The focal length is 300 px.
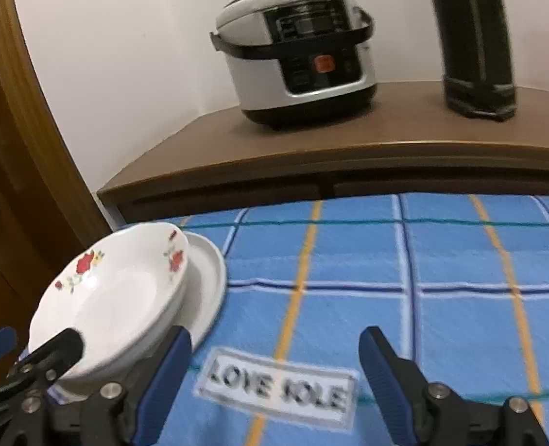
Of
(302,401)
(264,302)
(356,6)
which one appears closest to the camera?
(302,401)

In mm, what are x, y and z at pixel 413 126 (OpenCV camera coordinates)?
(163, -117, 312)

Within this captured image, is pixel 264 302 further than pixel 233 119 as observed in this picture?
No

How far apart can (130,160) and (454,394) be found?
0.59 meters

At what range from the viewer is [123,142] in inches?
19.67

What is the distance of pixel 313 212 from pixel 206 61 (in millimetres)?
583

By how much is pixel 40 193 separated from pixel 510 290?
0.58 meters

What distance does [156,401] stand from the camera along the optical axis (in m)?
0.07

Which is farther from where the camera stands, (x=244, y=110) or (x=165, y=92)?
(x=165, y=92)

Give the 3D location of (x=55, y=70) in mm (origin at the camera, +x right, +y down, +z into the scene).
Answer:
(-349, -260, 338)

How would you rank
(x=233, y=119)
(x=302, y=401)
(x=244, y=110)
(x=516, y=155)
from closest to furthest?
(x=302, y=401) < (x=516, y=155) < (x=244, y=110) < (x=233, y=119)

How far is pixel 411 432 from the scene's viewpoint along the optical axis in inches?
2.23

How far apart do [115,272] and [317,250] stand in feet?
0.68

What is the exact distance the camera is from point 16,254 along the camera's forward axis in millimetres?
433

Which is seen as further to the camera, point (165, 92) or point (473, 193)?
point (165, 92)

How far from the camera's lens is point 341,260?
0.732 feet

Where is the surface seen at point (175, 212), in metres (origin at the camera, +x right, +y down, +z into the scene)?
(-0.147, -0.017, 0.426)

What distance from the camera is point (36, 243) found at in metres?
0.47

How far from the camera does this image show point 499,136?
252mm

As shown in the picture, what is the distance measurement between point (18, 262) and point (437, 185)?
2.366 ft

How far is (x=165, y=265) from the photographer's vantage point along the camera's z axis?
0.25m

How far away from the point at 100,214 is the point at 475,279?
511mm

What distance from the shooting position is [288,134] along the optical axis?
0.38 meters
